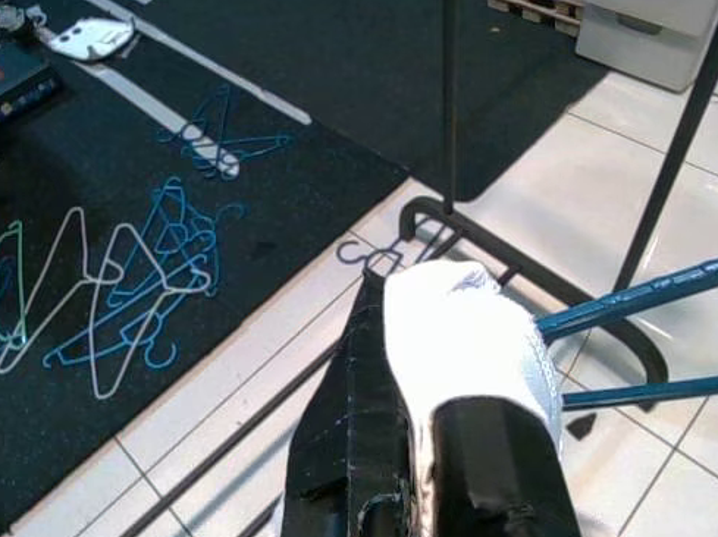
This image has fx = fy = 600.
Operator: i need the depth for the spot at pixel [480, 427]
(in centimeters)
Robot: 6.3 cm
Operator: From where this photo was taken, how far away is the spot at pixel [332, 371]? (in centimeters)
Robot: 8.8 cm
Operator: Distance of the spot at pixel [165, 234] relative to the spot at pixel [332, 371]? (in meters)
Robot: 1.083 m
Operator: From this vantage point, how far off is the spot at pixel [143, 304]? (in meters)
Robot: 1.017 m
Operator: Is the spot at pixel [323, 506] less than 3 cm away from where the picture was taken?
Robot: No
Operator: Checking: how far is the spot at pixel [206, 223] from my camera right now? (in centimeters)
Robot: 111.4 cm
